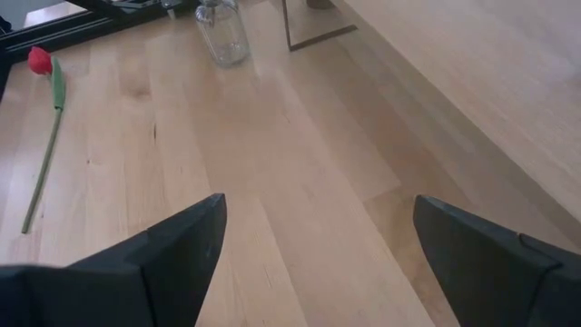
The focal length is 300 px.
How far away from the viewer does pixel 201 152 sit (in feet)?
1.183

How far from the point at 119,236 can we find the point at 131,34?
0.403 m

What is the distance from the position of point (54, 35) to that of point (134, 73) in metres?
0.207

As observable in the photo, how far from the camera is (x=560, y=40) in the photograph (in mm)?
193

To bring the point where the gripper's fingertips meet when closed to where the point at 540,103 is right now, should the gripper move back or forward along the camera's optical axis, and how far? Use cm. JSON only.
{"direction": "forward", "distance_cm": 5.5}

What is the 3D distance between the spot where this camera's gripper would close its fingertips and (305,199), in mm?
200

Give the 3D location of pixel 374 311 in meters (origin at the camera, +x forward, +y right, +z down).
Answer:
(0.243, 0.071, 0.124)

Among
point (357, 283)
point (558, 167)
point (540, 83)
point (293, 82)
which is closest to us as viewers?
point (558, 167)

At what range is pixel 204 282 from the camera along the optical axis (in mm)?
94

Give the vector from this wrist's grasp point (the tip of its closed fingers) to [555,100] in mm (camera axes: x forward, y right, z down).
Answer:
(55, 140, -54)

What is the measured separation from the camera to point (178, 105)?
16.23 inches

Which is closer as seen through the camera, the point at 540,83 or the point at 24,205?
the point at 540,83

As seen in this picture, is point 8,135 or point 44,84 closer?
point 8,135

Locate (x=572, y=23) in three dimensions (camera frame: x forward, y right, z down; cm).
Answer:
(20.1, 19.5, -9.7)

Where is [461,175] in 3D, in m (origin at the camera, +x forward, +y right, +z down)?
(0.302, 0.178, 0.013)

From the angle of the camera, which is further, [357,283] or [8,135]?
[8,135]

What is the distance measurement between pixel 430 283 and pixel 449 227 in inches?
7.97

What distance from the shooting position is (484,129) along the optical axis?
157 millimetres

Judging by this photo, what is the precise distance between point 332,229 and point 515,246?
227mm

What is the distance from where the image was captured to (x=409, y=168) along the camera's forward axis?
0.314 metres

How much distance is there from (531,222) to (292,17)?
440mm

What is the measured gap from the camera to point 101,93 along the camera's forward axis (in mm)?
449

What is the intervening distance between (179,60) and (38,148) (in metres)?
0.234

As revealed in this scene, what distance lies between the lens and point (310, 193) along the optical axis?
31.2cm

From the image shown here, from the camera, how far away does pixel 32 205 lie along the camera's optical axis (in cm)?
34.3

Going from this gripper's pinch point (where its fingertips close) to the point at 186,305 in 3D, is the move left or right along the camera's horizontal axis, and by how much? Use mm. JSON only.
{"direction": "left", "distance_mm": 40}

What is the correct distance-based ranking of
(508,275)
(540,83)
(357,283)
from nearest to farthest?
(508,275)
(540,83)
(357,283)
